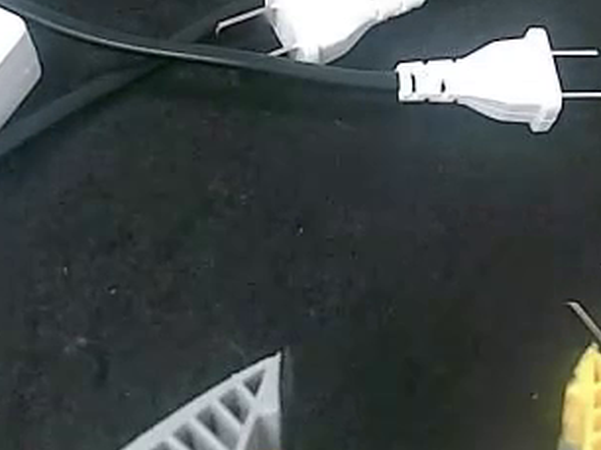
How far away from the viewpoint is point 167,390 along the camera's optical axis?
0.183 m

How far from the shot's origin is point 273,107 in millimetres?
215

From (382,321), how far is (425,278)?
1.4 centimetres

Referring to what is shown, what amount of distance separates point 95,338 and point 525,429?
3.60 inches

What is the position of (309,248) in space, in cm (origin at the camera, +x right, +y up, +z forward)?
(0.2, -0.5, 19.9)

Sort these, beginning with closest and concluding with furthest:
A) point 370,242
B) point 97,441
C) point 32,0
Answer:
1. point 97,441
2. point 370,242
3. point 32,0

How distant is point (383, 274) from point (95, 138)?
0.237 feet

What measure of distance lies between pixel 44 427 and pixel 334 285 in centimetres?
6.5

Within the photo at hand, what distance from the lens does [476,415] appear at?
0.606 ft

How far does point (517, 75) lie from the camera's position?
210mm

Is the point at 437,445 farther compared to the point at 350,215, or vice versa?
the point at 350,215

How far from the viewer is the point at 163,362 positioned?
18.6cm

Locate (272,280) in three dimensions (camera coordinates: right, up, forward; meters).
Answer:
(-0.006, -0.012, 0.195)

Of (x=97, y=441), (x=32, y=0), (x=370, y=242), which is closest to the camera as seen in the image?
(x=97, y=441)

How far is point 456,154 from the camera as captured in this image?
213 mm

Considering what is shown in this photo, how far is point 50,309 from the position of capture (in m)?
0.189

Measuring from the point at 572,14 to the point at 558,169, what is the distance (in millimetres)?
48

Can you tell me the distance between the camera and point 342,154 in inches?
8.29

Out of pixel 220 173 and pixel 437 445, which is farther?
pixel 220 173

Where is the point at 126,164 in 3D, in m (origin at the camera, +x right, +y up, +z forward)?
(-0.039, 0.014, 0.205)

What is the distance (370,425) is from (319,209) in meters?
0.051

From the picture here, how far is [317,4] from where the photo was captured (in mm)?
216

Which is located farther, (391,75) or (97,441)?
(391,75)
